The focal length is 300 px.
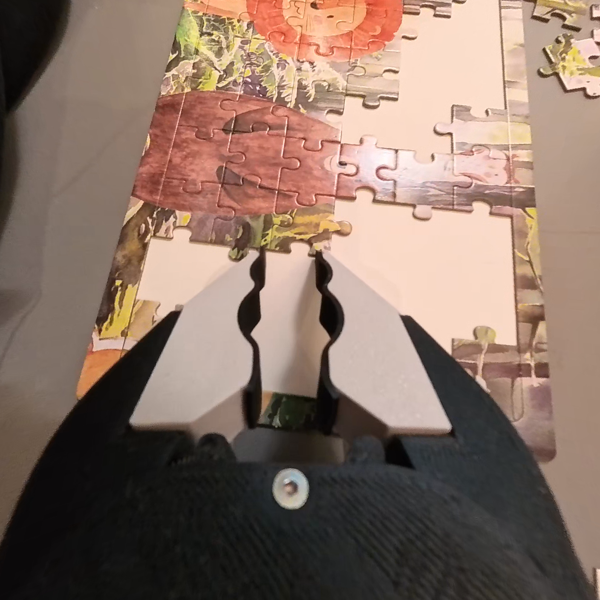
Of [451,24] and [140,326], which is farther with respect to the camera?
[451,24]

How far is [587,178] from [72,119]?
0.293m

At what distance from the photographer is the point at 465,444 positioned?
2.50 inches

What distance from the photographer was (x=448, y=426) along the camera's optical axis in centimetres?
6.6

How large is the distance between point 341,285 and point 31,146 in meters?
0.193

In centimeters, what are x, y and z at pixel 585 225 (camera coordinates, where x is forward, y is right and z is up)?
(16.3, 15.1, 4.0)

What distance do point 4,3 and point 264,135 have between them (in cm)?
15.3

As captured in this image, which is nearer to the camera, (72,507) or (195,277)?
(72,507)

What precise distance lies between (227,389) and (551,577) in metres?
0.061

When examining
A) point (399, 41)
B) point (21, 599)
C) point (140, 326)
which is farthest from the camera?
point (399, 41)

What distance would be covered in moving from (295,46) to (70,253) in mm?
179

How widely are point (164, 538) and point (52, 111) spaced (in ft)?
0.739

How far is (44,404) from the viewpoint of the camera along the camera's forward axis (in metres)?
0.139

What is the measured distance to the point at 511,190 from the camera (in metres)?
0.165

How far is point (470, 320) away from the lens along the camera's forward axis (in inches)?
6.00

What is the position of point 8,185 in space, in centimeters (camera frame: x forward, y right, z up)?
(15.7, -15.9, 6.3)

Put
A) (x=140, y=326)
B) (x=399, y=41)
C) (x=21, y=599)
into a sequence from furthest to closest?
(x=399, y=41) > (x=140, y=326) > (x=21, y=599)

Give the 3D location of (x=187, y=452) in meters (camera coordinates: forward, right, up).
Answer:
(0.065, -0.023, -0.031)

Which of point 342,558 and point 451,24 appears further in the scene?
point 451,24

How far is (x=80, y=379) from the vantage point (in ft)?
0.464

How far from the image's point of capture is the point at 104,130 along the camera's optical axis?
0.539ft

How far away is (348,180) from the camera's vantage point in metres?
0.163

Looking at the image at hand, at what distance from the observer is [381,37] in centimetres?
18.1
